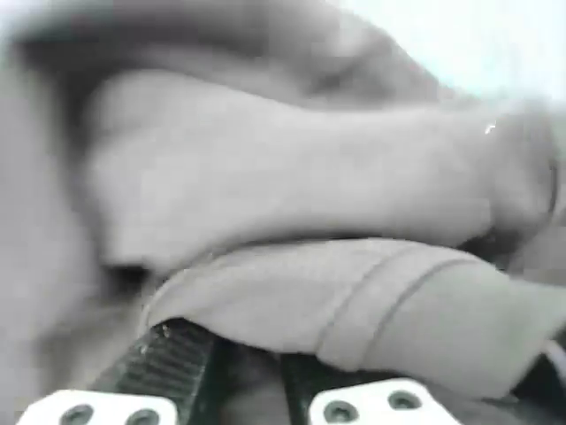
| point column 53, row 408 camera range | 78mm |
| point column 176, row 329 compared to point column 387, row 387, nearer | Point column 387, row 387 |
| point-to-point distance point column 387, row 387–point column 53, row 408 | 67mm |
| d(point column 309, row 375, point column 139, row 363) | 40mm |
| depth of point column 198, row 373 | 92mm |
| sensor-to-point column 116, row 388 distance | 87mm |
